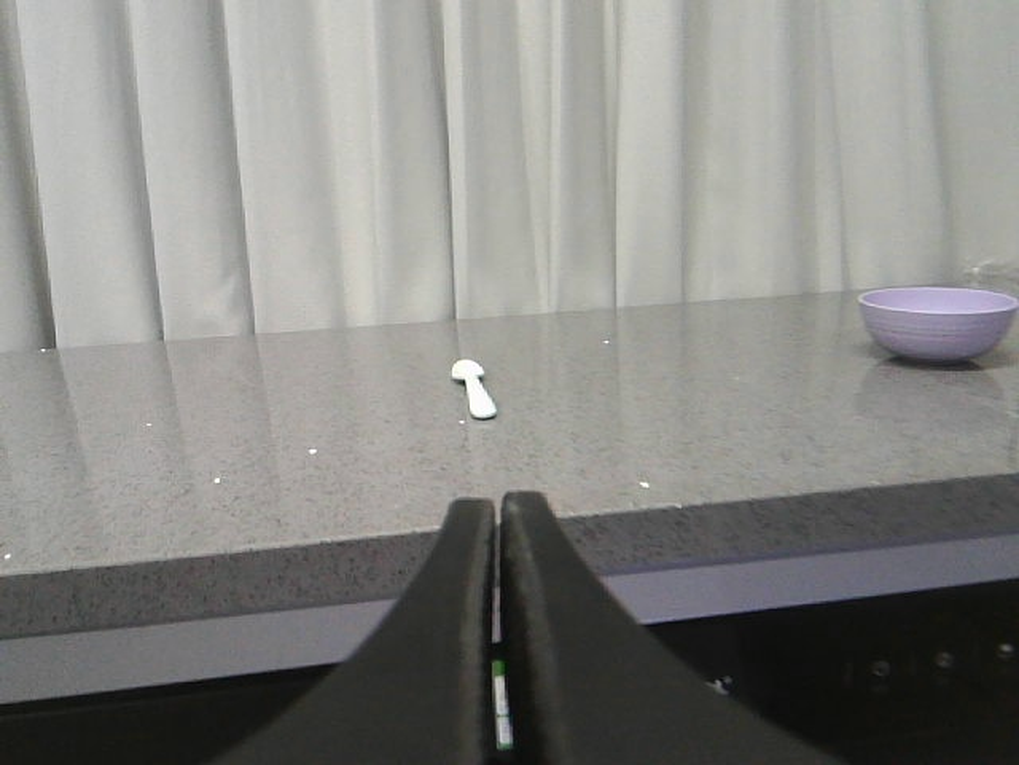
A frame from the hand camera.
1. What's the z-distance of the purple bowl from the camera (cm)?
71.1
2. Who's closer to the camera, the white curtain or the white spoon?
white spoon
